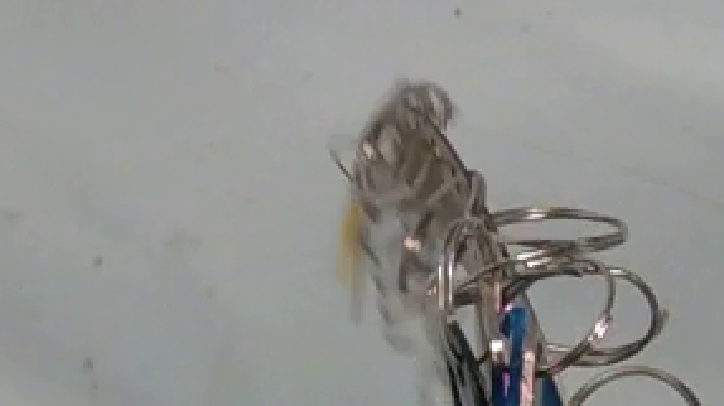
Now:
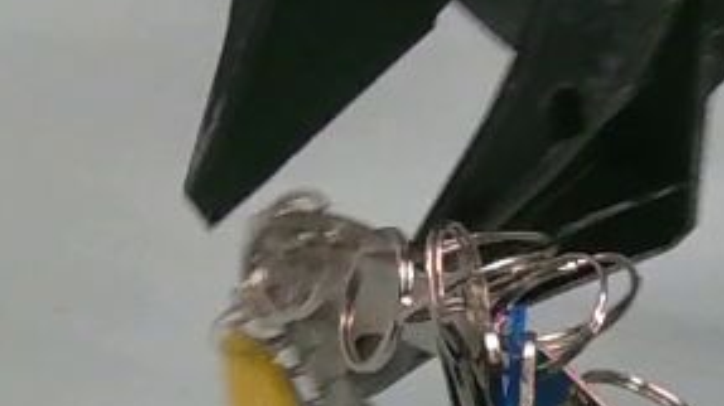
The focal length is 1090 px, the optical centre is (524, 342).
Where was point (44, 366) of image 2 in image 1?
[189, 128]
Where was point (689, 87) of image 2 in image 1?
moved
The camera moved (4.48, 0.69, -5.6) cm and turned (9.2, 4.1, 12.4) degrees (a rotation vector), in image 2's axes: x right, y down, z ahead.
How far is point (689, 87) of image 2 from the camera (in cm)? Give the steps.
Match in image 1: it moved, so can't triangulate
Estimated depth ≈ 18.6 cm
